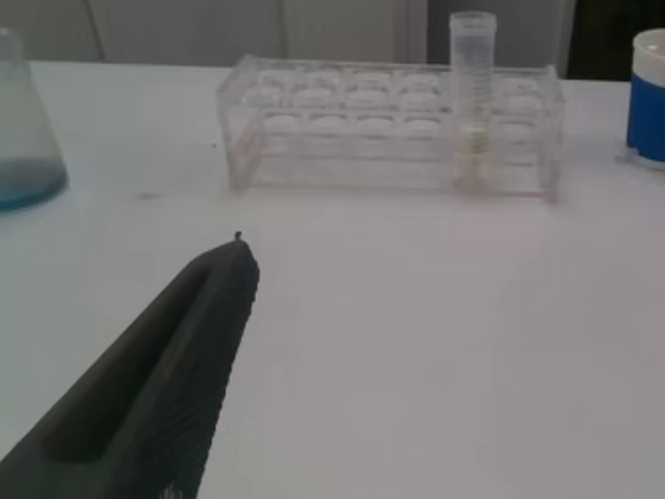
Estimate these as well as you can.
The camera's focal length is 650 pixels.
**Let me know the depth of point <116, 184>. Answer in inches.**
20.6 inches.

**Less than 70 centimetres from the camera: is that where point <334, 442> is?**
Yes.

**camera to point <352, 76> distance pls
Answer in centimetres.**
50.8 centimetres.

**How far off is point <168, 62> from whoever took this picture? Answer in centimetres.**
151.7 centimetres.

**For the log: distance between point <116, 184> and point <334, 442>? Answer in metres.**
0.303 metres.

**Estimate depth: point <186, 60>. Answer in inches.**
59.3 inches.

